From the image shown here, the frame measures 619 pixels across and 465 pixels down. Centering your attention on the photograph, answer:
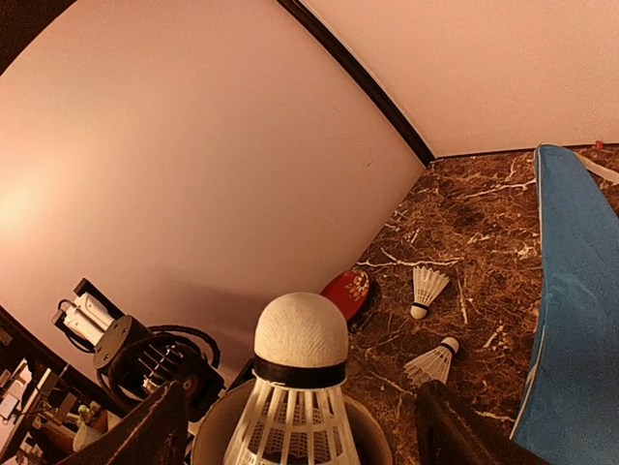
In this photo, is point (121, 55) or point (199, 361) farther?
point (121, 55)

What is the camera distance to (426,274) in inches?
19.56

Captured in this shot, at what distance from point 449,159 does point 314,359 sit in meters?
0.81

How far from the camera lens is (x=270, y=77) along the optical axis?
2.336 ft

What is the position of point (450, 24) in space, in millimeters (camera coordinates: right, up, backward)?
(280, 388, -492)

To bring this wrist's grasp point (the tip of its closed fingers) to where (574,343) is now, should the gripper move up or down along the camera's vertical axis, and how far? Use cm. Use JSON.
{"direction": "down", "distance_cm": 6.5}

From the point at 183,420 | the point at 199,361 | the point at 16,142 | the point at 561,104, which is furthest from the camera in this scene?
the point at 16,142

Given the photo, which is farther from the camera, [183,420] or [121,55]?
[121,55]

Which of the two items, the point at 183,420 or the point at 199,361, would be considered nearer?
the point at 183,420

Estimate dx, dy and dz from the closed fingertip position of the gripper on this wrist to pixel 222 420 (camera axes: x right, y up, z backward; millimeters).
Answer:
(-27, -12, -5)

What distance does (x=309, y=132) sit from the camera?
76.0 centimetres

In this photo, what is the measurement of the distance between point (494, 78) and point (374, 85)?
0.34 m

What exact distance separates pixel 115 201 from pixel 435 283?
62.6 centimetres

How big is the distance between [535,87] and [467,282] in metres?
0.38

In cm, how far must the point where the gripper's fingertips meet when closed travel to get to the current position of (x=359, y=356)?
49.1

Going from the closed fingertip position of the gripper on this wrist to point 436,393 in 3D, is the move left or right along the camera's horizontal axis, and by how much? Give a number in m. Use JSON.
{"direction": "right", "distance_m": 0.041}

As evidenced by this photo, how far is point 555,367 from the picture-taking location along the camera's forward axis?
0.26 m

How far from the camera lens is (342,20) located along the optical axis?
2.209 feet

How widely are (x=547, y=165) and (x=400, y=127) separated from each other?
46.8 cm

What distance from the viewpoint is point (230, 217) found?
70.6 cm

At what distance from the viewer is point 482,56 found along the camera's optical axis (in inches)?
19.68

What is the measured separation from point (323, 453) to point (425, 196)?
73.3 cm

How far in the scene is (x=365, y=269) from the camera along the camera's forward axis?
72.3 cm

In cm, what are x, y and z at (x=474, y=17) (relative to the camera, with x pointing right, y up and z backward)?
(30.5, 37.7, -44.2)

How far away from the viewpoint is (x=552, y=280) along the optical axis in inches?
12.32

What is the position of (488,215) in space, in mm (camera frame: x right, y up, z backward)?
(343, 32, -537)

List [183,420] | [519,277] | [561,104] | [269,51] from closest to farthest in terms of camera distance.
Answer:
1. [183,420]
2. [519,277]
3. [561,104]
4. [269,51]
